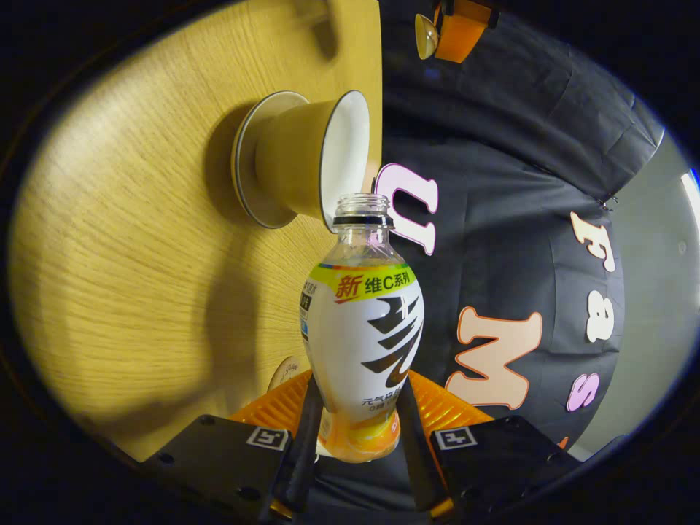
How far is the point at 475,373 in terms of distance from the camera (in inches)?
22.02

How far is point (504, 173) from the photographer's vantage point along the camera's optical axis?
0.709 meters

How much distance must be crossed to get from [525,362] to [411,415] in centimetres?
77.2

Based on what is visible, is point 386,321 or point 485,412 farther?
point 485,412

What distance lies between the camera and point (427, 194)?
0.751 metres

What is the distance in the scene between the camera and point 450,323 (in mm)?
639

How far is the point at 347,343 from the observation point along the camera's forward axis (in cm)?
8.9

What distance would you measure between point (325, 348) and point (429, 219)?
0.738 meters

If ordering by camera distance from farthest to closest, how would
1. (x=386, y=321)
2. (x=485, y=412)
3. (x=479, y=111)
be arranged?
(x=479, y=111) > (x=485, y=412) > (x=386, y=321)

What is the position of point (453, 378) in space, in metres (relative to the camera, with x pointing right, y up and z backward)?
(0.305, -0.394, -0.568)

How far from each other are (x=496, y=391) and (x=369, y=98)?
3.272 ft

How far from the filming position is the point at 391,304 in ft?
0.303

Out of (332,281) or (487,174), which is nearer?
(332,281)

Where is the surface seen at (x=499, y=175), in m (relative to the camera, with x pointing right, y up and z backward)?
(0.574, 0.393, -0.713)

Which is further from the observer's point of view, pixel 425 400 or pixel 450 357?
pixel 450 357

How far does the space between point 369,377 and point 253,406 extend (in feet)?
0.194

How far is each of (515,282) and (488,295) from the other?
126 mm

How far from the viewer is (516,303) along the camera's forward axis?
0.623 m

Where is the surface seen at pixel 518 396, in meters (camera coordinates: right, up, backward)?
(0.549, -0.503, -0.492)

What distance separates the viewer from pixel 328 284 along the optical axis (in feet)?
0.308

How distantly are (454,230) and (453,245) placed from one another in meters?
0.059

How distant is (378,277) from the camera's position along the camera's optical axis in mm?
95

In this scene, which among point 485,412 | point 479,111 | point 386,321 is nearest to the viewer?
point 386,321
